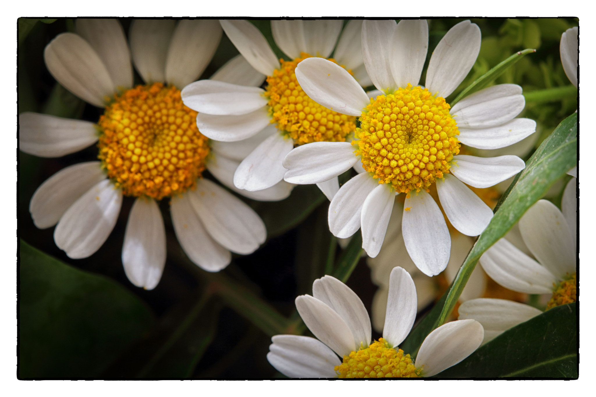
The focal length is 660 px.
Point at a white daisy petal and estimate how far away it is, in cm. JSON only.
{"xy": [145, 244], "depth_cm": 8.0}
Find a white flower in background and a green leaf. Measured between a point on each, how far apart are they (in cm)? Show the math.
White flower in background: at (140, 147), depth: about 7.7 cm
Green leaf: at (521, 197), depth: about 6.9 cm
Gap in the image plane: about 4.2 cm
Depth gap = 7.7 - 6.9 = 0.8 cm
Total distance = sqrt(gap in the image plane^2 + depth gap^2) = sqrt(4.2^2 + 0.8^2) = 4.3 cm
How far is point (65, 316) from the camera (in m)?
0.080
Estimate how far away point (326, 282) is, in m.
0.077
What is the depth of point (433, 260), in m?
0.075
